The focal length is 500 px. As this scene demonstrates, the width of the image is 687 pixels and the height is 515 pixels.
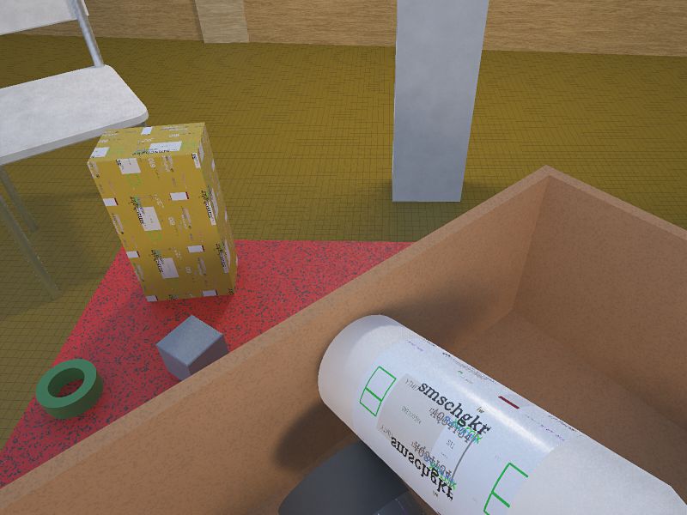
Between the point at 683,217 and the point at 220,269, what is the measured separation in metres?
1.632

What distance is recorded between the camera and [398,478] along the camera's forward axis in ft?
1.047

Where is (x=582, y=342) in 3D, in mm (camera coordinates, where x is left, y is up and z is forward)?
(-223, -79, 470)

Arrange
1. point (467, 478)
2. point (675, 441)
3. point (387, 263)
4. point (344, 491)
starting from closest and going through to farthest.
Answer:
1. point (467, 478)
2. point (344, 491)
3. point (387, 263)
4. point (675, 441)

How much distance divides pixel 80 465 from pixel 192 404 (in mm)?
60

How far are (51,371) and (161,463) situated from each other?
25.1 cm

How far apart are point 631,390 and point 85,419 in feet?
1.611

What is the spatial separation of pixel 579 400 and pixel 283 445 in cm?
26.5

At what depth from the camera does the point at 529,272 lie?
484mm

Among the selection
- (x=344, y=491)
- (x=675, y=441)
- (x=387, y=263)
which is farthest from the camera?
(x=675, y=441)

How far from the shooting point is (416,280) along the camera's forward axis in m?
0.367

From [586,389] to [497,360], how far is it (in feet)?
0.263

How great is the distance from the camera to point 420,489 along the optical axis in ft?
0.856

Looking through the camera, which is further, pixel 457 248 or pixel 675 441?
pixel 675 441

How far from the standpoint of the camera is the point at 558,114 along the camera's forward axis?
84.73 inches

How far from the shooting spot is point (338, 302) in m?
0.320

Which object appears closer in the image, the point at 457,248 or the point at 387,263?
the point at 387,263

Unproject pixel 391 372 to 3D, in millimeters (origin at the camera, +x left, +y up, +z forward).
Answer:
(-27, -66, 291)

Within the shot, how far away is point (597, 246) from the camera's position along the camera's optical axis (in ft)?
1.348

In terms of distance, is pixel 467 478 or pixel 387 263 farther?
pixel 387 263

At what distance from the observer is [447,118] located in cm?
151.6

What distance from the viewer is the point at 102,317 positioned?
54.8 centimetres

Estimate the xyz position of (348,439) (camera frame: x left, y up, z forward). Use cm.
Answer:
(-0.4, -15.5, 42.9)
